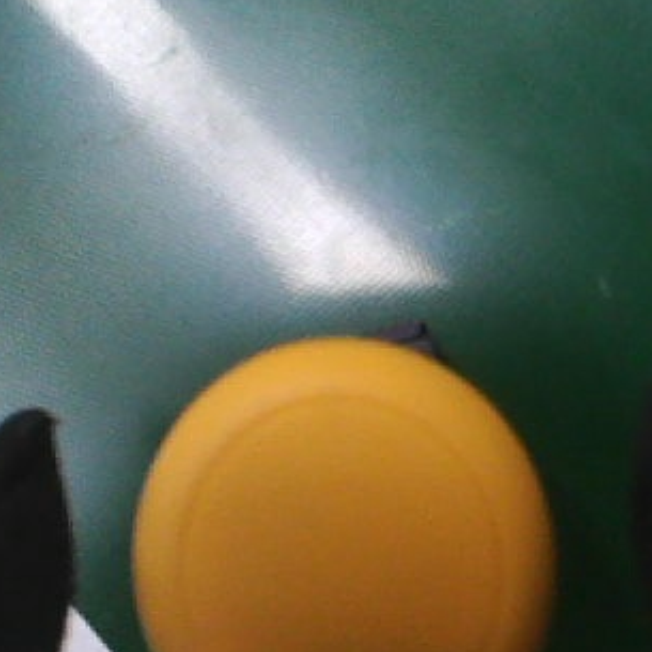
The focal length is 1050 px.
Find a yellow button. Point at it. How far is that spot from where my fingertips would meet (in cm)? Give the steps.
Where the fingertips would meet: pixel (367, 482), depth ≈ 11.7 cm
Yellow button: pixel (343, 544), depth ≈ 10.4 cm
Ahead = object depth - fingertip depth = 10.4 - 11.7 = -1.3 cm
Right of the fingertips ≈ -0.3 cm
Down from the fingertips ≈ 0.3 cm
Straight-line distance = sqrt(ahead^2 + right^2 + down^2) = sqrt((-1.3)^2 + (-0.3)^2 + 0.3^2) = 1.4 cm
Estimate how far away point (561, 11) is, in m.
0.176
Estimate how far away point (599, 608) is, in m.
0.164
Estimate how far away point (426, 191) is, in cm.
17.3
